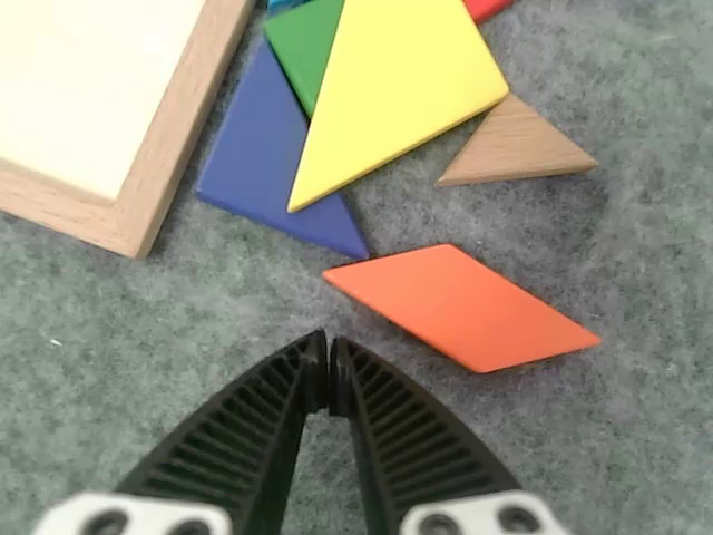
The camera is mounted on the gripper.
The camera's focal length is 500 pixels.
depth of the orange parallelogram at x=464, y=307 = 13 cm.
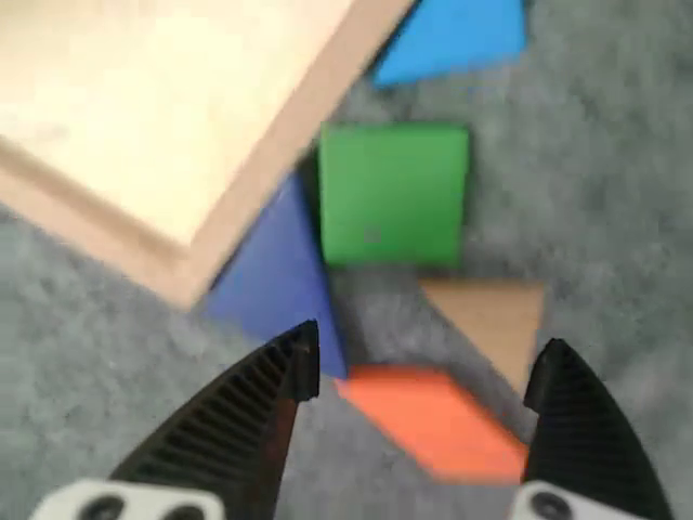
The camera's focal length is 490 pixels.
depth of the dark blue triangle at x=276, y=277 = 13 cm.
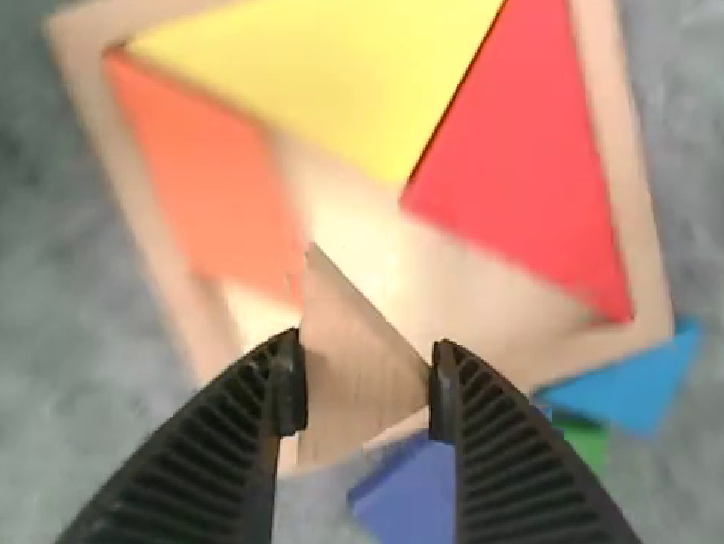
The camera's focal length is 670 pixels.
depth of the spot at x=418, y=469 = 19 cm.
